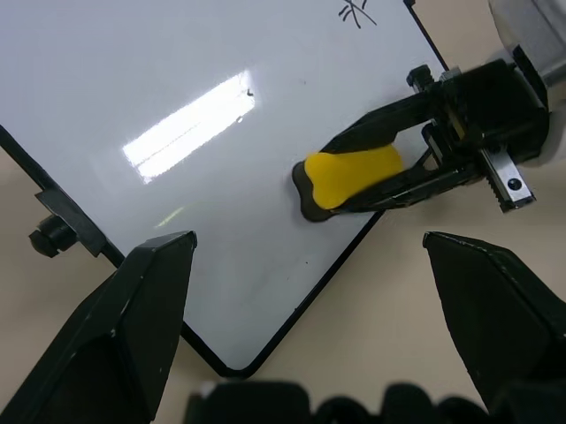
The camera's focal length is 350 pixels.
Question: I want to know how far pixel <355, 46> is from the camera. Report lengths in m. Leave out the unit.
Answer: 0.226

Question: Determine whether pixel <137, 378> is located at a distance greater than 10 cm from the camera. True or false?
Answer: False.

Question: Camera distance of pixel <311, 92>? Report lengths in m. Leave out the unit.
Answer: 0.206

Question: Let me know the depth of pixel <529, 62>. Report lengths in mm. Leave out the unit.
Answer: 158

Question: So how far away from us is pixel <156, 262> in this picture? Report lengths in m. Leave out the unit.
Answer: 0.074

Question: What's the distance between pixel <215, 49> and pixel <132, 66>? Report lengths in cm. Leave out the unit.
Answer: 4.4

